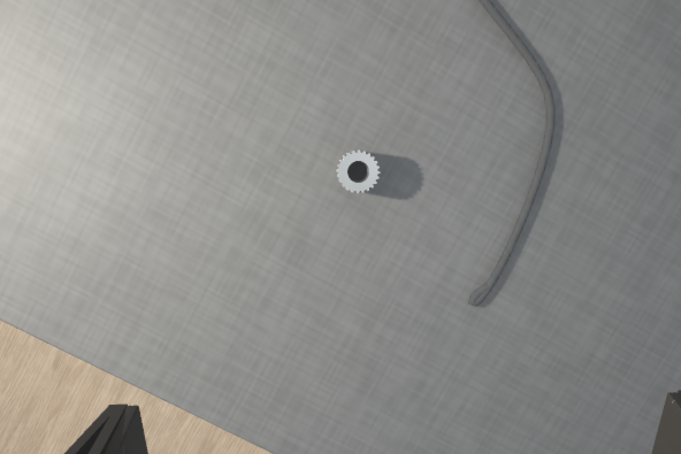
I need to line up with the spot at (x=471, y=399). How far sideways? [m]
right by 0.078 metres
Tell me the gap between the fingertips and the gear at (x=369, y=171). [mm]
~261 millimetres
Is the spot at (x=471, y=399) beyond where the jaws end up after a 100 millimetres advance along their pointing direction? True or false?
true
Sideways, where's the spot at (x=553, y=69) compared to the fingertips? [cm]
right by 12.6 centimetres
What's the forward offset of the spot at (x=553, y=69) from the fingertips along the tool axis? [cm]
~29.9 centimetres
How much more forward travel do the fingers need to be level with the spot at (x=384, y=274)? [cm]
~26.1 centimetres
